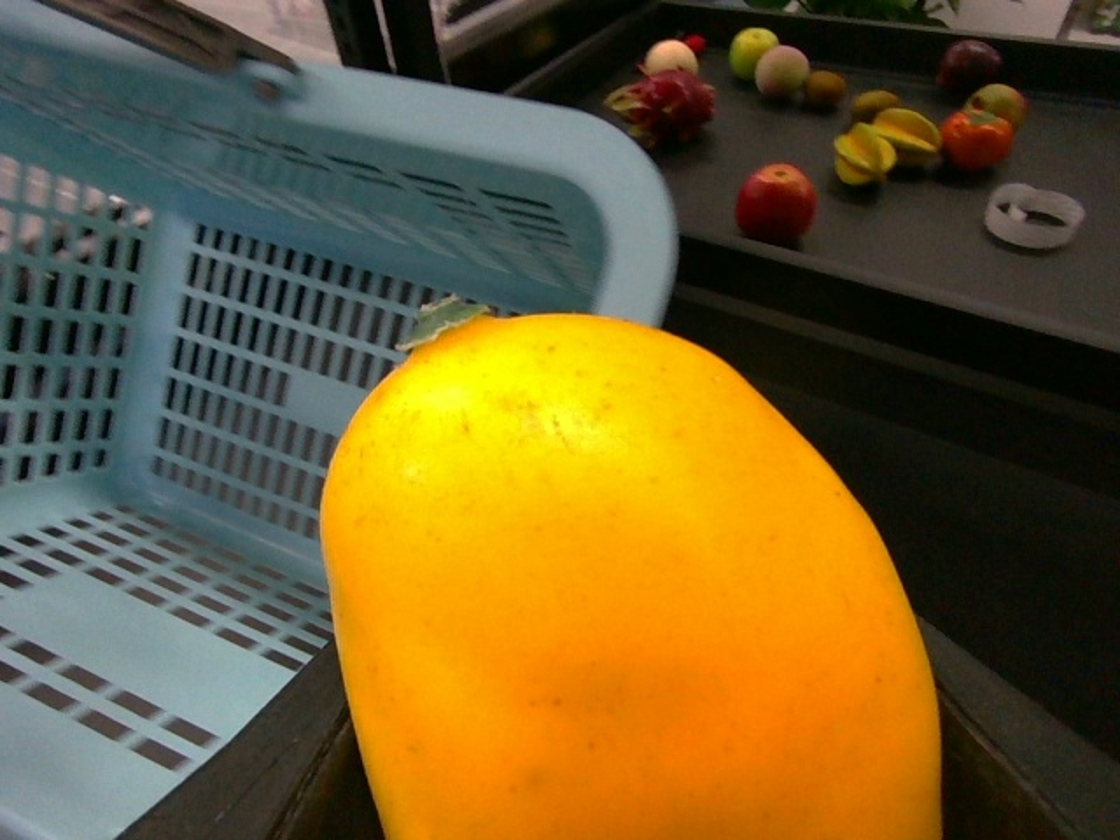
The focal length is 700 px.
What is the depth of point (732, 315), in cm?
70.7
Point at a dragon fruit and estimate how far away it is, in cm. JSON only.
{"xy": [660, 104], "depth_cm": 102.6}
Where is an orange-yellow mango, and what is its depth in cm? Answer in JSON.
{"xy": [629, 597], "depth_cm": 6.0}
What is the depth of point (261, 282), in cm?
42.9
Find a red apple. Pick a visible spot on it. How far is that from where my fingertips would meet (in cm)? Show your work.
Where the fingertips would meet: pixel (615, 585), depth ≈ 10.0 cm
Red apple: pixel (774, 203), depth ≈ 85.3 cm
Ahead = object depth - fingertip depth = 85.3 - 10.0 = 75.3 cm
Right of the fingertips ≈ 25.4 cm
Down from the fingertips ≈ -29.9 cm
Straight-line distance = sqrt(ahead^2 + right^2 + down^2) = sqrt(75.3^2 + 25.4^2 + (-29.9)^2) = 84.9 cm
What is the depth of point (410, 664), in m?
0.063
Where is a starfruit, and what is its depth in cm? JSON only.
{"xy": [884, 144], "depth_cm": 94.2}
